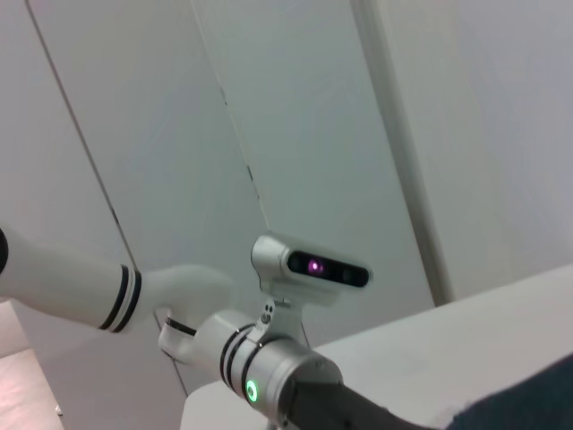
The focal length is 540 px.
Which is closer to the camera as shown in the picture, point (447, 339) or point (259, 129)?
point (447, 339)

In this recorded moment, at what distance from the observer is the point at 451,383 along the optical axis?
0.583 m

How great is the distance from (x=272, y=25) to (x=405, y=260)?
0.639m

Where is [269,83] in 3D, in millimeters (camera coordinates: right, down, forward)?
(-54, -304, 1242)

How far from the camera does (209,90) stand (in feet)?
4.232

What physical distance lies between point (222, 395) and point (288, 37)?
32.17 inches

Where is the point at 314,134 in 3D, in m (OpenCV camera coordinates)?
(0.052, -0.191, 1.265)

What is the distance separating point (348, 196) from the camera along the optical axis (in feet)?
4.280

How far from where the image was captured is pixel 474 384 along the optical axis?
568mm

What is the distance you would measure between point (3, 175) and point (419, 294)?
1091 millimetres

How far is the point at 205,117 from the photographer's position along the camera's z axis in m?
1.307

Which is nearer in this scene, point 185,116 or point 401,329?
point 401,329

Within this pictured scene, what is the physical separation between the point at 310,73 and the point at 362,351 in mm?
727

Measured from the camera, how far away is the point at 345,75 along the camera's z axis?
4.019ft

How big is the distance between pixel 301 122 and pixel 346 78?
14.1 centimetres

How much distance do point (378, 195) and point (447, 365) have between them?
0.718 m

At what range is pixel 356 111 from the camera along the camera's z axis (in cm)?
124.6

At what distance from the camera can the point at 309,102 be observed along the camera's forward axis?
1.246 meters

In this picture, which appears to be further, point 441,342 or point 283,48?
point 283,48

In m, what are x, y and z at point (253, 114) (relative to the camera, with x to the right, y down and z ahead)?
(-0.090, -0.238, 1.260)

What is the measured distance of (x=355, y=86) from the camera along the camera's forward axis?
4.039ft
